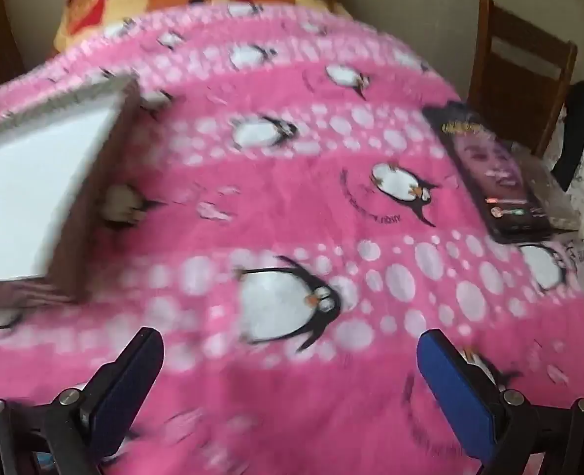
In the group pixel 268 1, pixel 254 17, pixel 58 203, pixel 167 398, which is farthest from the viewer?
pixel 268 1

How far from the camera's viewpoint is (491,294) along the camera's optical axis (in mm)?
156

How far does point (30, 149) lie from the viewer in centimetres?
22.1

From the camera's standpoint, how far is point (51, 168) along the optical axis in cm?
20.3

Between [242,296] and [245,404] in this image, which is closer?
[245,404]

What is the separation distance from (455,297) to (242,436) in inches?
5.29

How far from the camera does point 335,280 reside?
0.520ft

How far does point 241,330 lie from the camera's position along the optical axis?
141mm

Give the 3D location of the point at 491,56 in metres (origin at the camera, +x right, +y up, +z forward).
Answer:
(0.505, 0.459, 0.545)

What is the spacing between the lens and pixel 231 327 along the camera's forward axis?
0.463ft

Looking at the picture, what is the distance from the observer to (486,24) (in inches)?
19.28

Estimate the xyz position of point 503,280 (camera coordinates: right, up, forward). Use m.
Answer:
(0.138, -0.027, 0.162)

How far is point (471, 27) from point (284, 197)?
89.6 cm

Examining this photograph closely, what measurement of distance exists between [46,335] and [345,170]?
0.726 feet

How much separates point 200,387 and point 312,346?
0.185 ft

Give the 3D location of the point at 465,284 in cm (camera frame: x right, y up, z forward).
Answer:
(10.4, -2.7, 16.0)

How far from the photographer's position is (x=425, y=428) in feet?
0.368

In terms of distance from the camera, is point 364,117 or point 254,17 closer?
point 364,117

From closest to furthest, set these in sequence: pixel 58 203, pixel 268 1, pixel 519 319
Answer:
pixel 519 319, pixel 58 203, pixel 268 1

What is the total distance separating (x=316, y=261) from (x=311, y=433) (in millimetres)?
89

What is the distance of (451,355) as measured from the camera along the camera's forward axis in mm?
84

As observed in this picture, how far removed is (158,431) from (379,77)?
0.343 m

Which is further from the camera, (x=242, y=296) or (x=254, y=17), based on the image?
(x=254, y=17)
